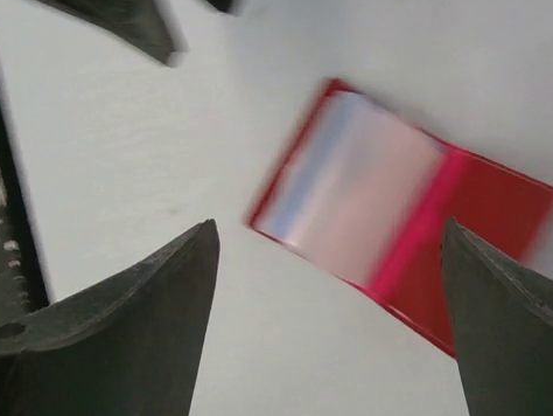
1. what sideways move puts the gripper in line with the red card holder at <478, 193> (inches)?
3.3 inches right
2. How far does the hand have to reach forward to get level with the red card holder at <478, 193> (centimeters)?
8.8 centimeters
